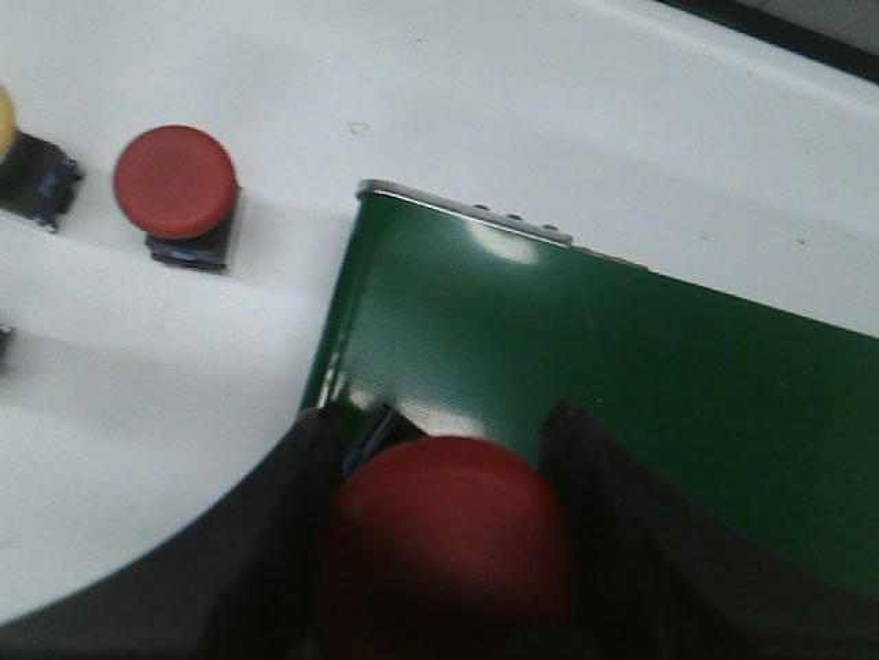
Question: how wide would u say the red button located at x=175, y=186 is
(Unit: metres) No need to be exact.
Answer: about 0.04 m

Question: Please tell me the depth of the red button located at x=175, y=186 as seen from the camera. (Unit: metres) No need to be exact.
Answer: about 0.22 m

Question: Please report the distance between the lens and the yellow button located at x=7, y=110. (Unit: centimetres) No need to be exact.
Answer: about 22 cm

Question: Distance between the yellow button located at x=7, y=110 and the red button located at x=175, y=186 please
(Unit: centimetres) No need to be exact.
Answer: about 6 cm

